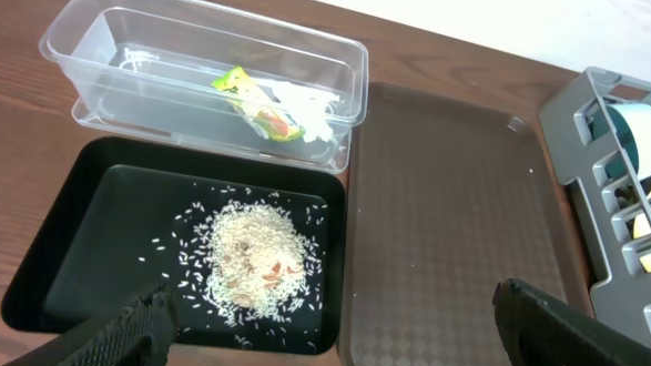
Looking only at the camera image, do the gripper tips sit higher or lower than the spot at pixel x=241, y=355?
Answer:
higher
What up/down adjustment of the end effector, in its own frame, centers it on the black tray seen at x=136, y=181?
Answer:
10.8 centimetres down
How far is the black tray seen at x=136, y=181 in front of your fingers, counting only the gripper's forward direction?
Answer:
27.5 centimetres
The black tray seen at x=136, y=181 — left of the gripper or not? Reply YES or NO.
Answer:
YES
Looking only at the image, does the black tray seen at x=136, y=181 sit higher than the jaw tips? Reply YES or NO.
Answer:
YES
